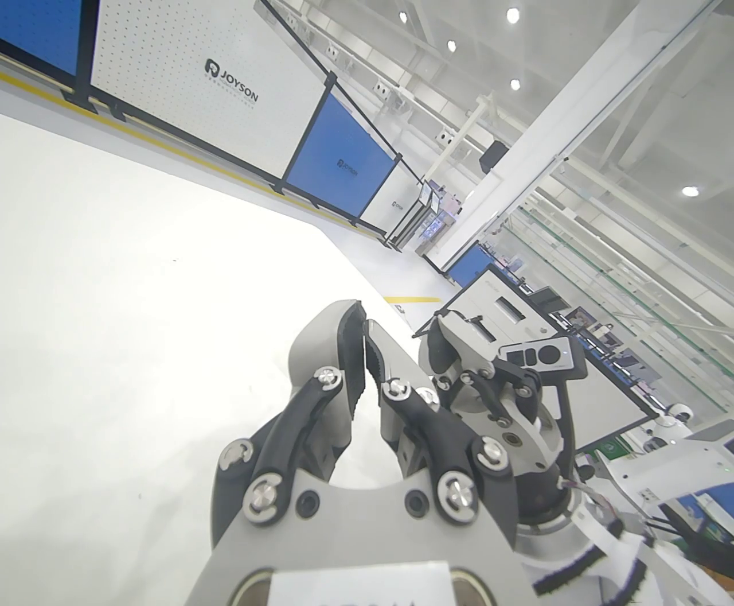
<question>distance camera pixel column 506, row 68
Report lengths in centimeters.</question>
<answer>381.0 cm, roughly.</answer>
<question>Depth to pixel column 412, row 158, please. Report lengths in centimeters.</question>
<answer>About 481.9 cm from the camera.</answer>
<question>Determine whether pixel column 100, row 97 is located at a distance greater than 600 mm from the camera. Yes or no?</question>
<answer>yes</answer>
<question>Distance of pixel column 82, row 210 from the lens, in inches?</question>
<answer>It's about 9.5 in away.</answer>
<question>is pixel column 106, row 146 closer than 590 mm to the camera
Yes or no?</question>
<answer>no</answer>
